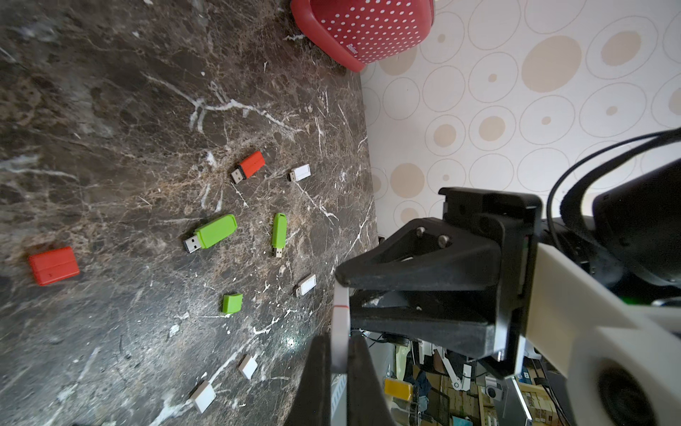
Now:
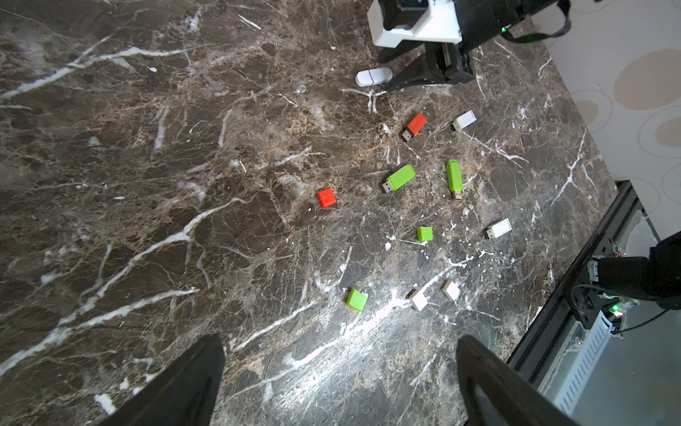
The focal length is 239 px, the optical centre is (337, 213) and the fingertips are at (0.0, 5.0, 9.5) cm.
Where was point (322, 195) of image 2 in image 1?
[43, 262]
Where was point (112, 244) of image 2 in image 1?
out of view
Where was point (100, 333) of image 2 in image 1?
out of view
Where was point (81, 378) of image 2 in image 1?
out of view
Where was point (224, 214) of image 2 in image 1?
out of view
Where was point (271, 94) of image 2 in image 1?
out of view
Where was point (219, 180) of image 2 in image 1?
out of view
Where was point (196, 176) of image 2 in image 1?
out of view
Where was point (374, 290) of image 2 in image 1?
[130, 410]
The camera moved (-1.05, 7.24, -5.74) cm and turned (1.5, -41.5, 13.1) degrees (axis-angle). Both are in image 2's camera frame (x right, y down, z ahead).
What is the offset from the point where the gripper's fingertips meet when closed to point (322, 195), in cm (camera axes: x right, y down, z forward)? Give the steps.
In image 1: (43, 262)
Lens distortion: small
Corrected for the turn = (43, 262) rotated by (-1.5, 41.5, -13.1) degrees = (307, 277)
Parallax in y = 277 - 195 = 82 px
Pixels from centre = 277 - 213 = 64 px
Depth = (focal length * move down - pixels from centre * move ahead) / parallax = (239 * 7.24 - 64 * (-5.74)) / 82 = (1730.36 - (-367.36)) / 82 = 2097.72 / 82 = 25.6 cm
Right of the camera = (x - centre x) * depth / focal length = (322 - 337) * 25.6 / 239 = -1.6 cm
Down from the camera = (y - centre y) * depth / focal length = (195 - 213) * 25.6 / 239 = -1.9 cm
Offset = (right, down, depth) - fingertips = (-1.6, -1.9, 25.6) - (0.0, 5.0, 9.5) = (-1.6, -6.9, 16.1) cm
Is that point where the fingertips would close? no
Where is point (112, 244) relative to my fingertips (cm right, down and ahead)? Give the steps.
In image 1: out of view, so can't triangulate
Depth by eye ~ 19.5 cm
Right of the camera = (x - centre x) * depth / focal length = (112 - 337) * 19.5 / 239 = -18.4 cm
Down from the camera = (y - centre y) * depth / focal length = (244 - 213) * 19.5 / 239 = 2.5 cm
Offset = (right, down, depth) - fingertips = (-18.4, 2.5, 19.5) - (0.0, 5.0, 9.5) = (-18.4, -2.5, 10.0) cm
Is that point where the fingertips would close? no
